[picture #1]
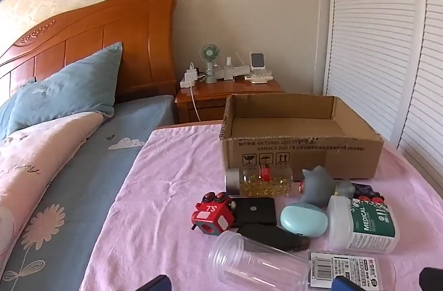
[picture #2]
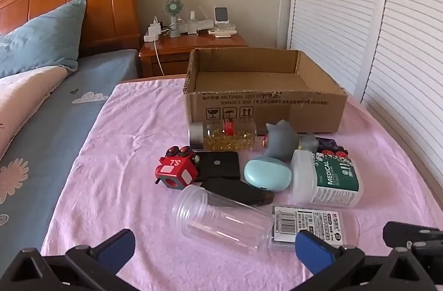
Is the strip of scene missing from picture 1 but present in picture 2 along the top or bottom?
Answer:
bottom
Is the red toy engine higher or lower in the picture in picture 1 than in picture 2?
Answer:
lower
